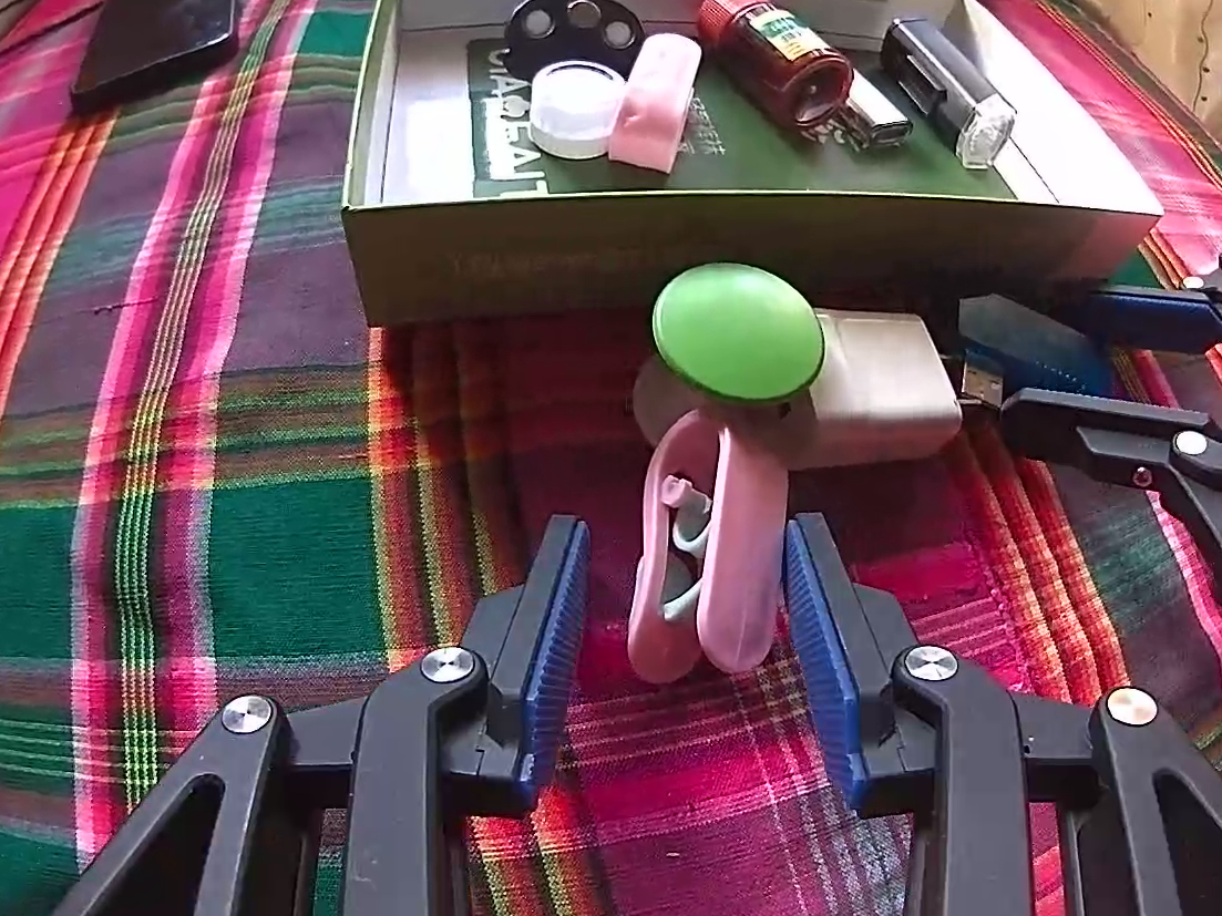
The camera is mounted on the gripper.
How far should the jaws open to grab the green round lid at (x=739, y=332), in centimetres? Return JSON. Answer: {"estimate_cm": 3.3}
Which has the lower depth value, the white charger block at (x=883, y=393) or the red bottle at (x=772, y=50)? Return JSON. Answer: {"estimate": "white charger block"}
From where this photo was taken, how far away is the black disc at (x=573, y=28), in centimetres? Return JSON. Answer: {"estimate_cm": 20.0}
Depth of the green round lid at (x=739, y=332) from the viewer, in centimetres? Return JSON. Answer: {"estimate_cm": 12.7}
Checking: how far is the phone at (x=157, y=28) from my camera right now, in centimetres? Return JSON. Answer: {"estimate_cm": 19.6}
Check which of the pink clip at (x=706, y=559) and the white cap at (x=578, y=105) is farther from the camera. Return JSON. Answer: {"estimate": "white cap"}
